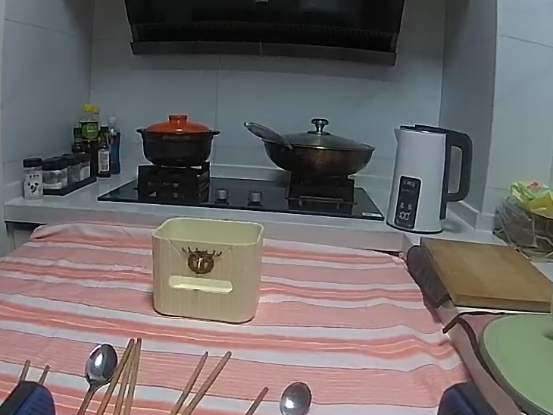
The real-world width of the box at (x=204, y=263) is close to 0.16 metres.
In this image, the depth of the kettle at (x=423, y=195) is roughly 1.01 metres.
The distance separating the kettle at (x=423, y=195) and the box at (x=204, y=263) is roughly 0.59 metres.
